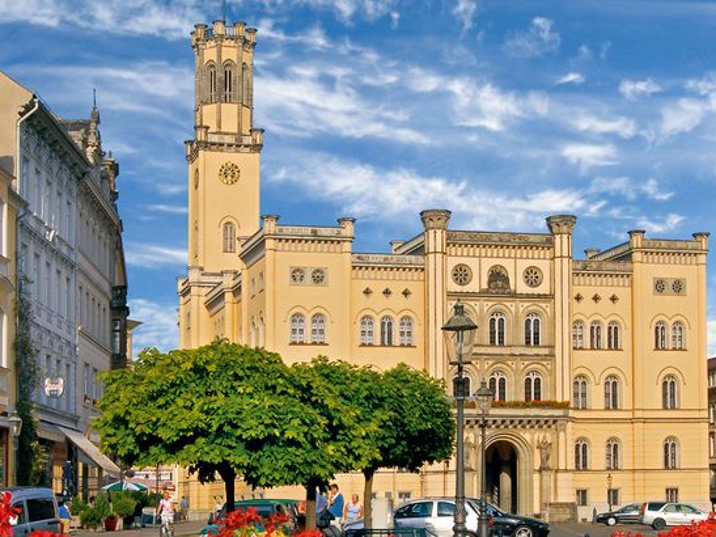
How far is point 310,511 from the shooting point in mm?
38758

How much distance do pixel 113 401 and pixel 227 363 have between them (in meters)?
3.27

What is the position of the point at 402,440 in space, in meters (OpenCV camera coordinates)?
(1.48, 5.72, 49.93)

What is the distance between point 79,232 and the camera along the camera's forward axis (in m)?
57.5

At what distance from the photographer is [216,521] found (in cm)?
1976

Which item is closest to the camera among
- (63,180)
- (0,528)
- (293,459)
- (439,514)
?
(0,528)

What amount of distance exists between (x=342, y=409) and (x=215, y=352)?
3.84m

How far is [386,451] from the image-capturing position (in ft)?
162

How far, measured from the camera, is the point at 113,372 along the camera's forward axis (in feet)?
127

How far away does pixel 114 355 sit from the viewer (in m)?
68.9

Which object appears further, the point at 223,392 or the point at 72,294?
the point at 72,294

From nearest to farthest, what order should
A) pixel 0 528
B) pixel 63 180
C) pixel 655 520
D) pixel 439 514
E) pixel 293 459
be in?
pixel 0 528 < pixel 293 459 < pixel 439 514 < pixel 63 180 < pixel 655 520

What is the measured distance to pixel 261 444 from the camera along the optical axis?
36.0 meters

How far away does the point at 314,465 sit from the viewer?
120 feet

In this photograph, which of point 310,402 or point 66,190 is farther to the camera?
point 66,190

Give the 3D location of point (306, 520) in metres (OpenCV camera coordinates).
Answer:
(-1.27, 6.28, 37.48)

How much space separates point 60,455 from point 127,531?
178 inches

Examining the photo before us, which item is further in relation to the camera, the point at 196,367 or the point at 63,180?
the point at 63,180

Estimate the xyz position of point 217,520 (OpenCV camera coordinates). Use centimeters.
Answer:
(-180, 324, 1937)

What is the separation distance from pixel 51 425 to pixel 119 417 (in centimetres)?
1350

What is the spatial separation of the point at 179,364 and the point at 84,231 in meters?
23.5

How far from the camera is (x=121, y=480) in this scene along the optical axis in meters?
63.4

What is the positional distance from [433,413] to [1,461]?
1578 centimetres
